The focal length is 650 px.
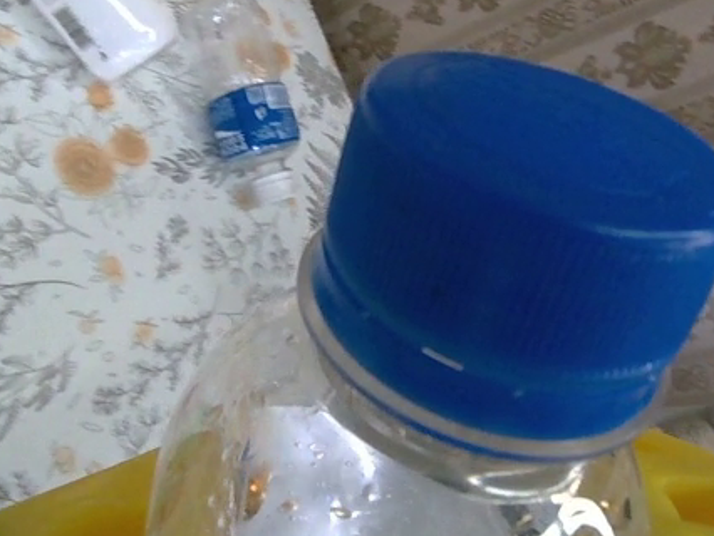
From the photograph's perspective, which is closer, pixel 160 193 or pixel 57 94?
pixel 57 94

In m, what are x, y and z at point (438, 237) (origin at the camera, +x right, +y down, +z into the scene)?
(0.008, -0.003, 0.061)

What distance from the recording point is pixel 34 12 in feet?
1.369

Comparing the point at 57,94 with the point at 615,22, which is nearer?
the point at 57,94

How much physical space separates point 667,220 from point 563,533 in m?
0.034

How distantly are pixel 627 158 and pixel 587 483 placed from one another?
1.36 inches

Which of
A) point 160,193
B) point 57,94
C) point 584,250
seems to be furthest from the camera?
point 160,193

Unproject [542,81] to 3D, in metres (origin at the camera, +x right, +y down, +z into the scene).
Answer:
(0.023, -0.023, 0.079)

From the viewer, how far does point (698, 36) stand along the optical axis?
586mm

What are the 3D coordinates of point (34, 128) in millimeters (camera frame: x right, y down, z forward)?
(-197, -86, 401)

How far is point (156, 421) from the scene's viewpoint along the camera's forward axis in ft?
1.399

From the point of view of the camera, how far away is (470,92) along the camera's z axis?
0.073m

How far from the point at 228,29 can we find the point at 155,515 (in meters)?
0.556

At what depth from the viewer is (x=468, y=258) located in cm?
6.0

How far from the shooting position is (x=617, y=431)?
0.226ft

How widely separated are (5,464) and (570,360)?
363 mm

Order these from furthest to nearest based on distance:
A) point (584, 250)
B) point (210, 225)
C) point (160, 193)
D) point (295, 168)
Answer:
1. point (295, 168)
2. point (210, 225)
3. point (160, 193)
4. point (584, 250)

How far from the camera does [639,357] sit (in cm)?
6.4

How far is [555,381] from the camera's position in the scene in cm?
6.3

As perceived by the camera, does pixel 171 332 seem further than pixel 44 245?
Yes

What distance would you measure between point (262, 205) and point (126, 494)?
0.483 meters

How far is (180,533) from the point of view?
0.224ft
